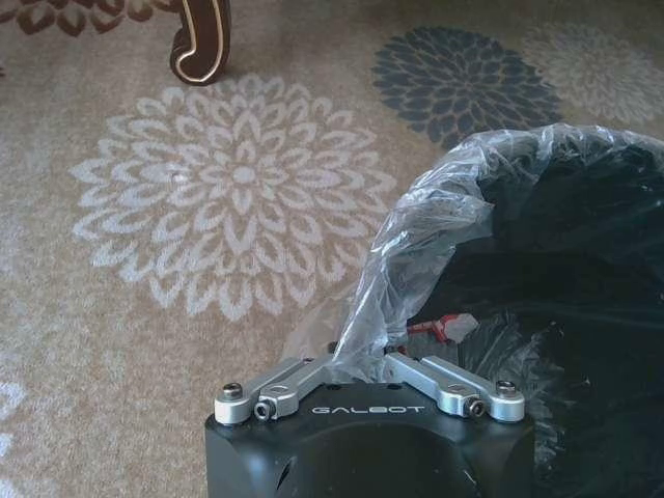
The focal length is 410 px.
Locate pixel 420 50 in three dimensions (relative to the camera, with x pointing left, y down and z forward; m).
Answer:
(-0.175, -0.414, 0.823)

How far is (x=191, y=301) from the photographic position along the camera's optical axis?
1.636 ft

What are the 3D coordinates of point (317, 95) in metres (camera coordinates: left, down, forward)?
(0.028, -0.277, 0.710)

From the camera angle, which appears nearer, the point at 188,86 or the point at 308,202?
the point at 308,202

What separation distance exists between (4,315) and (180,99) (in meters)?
0.398

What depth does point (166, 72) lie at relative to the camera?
2.239 ft

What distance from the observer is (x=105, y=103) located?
2.065ft

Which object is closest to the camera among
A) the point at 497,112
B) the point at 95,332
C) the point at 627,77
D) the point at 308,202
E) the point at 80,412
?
the point at 80,412

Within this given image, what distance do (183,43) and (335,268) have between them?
0.428m

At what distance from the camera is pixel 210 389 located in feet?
1.486

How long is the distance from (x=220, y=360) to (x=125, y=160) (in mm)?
329

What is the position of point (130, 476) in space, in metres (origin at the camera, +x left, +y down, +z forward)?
(0.202, 0.220, 0.402)

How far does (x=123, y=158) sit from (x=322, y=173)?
288 millimetres

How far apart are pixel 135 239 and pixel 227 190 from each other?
140 mm

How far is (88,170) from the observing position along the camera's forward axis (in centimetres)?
56.6

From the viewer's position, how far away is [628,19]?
1.016 metres

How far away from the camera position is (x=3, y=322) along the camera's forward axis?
17.83 inches

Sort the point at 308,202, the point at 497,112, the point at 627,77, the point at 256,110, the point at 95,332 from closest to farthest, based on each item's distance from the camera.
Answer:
the point at 95,332 → the point at 308,202 → the point at 256,110 → the point at 497,112 → the point at 627,77

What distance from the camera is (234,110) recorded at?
664mm

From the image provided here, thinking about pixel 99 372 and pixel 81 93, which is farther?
pixel 81 93

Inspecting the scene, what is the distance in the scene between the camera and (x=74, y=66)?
656mm

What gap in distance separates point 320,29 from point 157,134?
15.86 inches
